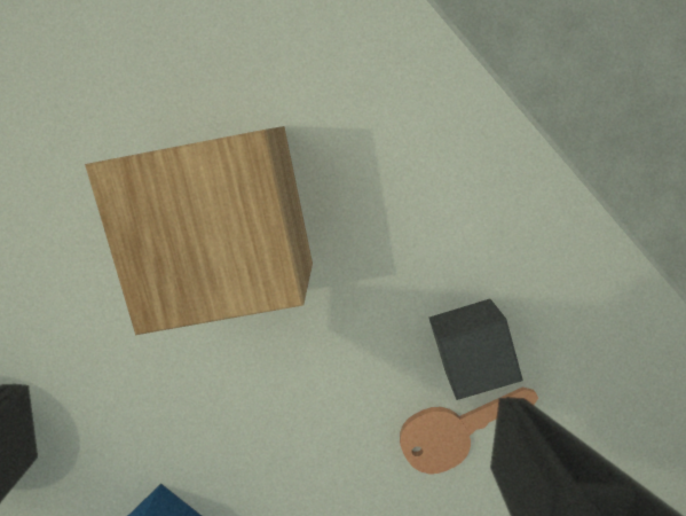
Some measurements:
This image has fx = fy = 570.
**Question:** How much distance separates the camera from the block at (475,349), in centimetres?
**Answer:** The depth is 17.1 centimetres.

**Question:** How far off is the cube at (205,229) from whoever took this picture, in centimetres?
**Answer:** That's 13.9 centimetres.

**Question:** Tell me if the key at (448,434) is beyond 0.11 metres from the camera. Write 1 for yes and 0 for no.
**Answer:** 1

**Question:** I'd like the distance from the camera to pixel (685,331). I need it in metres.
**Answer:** Estimated at 0.192 metres.

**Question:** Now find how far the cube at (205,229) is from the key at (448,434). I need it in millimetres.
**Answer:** They're about 113 millimetres apart.

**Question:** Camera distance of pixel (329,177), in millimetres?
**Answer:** 180 millimetres.

